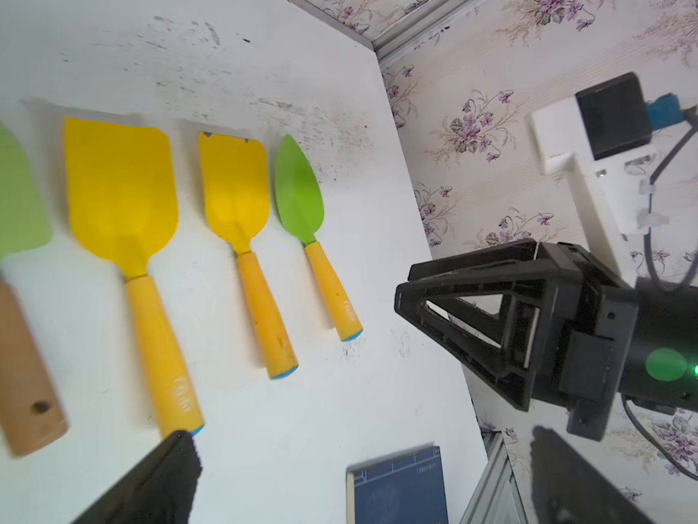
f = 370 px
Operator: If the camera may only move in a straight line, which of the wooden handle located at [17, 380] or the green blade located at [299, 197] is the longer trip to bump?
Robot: the green blade
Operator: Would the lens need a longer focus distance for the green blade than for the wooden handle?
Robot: yes
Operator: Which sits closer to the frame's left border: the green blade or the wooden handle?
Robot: the wooden handle
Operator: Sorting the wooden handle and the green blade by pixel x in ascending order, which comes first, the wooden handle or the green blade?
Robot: the wooden handle
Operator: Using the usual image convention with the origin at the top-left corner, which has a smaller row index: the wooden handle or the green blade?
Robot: the green blade
